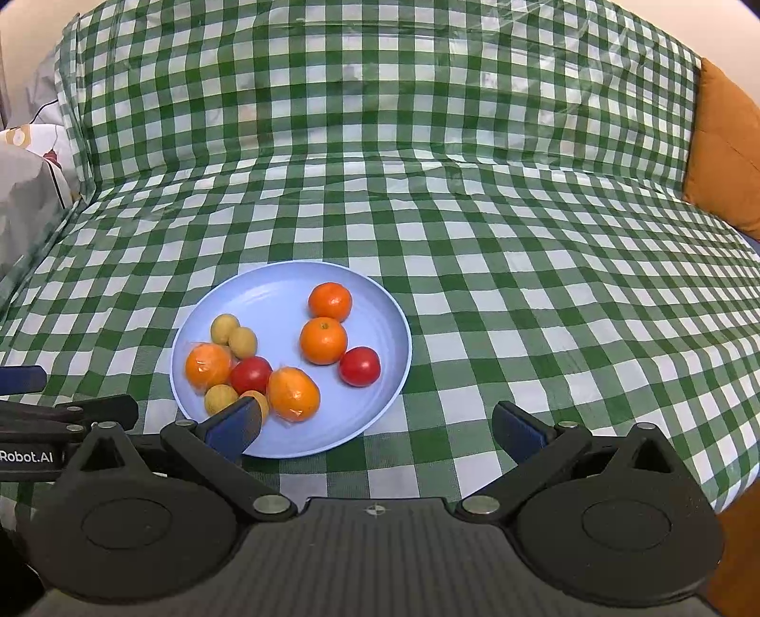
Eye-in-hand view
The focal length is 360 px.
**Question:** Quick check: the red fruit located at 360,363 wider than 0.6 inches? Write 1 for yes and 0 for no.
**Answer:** 1

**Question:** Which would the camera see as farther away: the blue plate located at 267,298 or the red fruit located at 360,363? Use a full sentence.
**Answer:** Ranking the blue plate located at 267,298 and the red fruit located at 360,363 by depth, the farther comes out as the blue plate.

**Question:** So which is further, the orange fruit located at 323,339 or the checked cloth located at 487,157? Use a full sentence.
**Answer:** Between the orange fruit located at 323,339 and the checked cloth located at 487,157, the object deeper in the scene is the checked cloth.

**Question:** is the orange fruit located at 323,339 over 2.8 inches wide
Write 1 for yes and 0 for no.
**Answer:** 0

